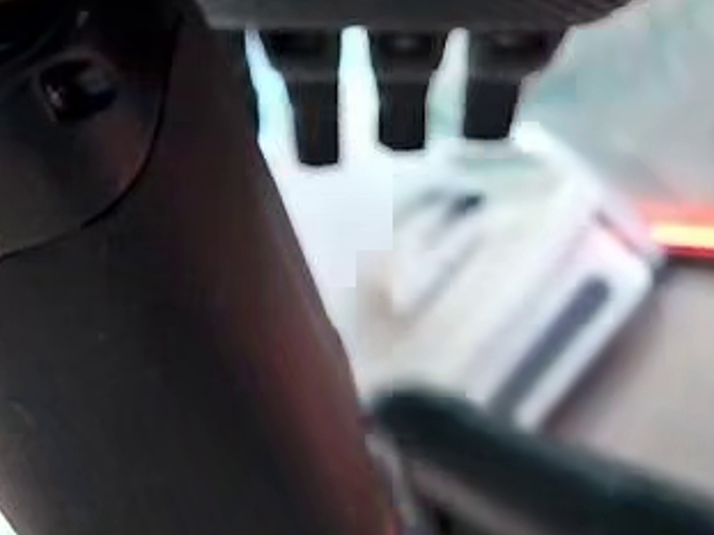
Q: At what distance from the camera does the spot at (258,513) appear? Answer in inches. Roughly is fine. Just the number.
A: 3
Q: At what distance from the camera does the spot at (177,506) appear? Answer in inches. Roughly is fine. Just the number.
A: 3
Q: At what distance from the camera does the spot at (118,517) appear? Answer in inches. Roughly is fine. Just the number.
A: 3
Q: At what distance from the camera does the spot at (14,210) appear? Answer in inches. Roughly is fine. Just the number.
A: 2
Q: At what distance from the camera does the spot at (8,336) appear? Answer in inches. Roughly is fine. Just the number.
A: 3
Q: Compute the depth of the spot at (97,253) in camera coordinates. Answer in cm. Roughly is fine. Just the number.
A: 6
